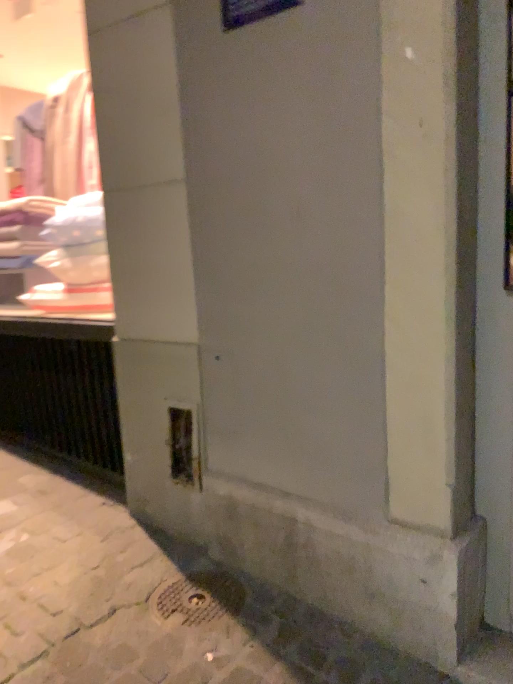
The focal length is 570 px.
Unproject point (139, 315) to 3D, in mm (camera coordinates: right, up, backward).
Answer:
(-419, 69, -2062)

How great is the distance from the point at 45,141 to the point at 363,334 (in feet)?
8.92

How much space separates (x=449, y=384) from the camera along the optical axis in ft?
4.72

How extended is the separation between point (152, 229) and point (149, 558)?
112 centimetres

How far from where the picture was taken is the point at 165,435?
2.07m

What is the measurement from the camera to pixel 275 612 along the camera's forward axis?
5.53 feet

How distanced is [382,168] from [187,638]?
1.36 metres

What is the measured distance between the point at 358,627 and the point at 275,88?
153 cm

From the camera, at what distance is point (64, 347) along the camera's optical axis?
2.63m

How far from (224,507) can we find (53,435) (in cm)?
121

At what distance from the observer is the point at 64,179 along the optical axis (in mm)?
3307

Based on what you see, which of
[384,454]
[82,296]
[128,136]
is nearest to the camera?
[384,454]

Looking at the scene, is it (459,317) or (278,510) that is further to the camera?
(278,510)

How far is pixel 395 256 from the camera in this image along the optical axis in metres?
1.41

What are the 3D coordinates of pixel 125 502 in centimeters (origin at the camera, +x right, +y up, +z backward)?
(-50, -65, -222)

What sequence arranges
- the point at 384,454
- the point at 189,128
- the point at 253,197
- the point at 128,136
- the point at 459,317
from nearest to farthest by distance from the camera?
the point at 459,317, the point at 384,454, the point at 253,197, the point at 189,128, the point at 128,136

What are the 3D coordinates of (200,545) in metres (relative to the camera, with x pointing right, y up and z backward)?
(-0.19, -0.74, -2.02)

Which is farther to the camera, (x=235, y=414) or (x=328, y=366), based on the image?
(x=235, y=414)

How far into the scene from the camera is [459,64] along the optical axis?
137 centimetres

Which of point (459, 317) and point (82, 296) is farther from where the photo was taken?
point (82, 296)

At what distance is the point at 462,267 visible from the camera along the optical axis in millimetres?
1399

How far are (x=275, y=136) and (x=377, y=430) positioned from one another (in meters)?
0.86

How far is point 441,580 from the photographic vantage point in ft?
4.72
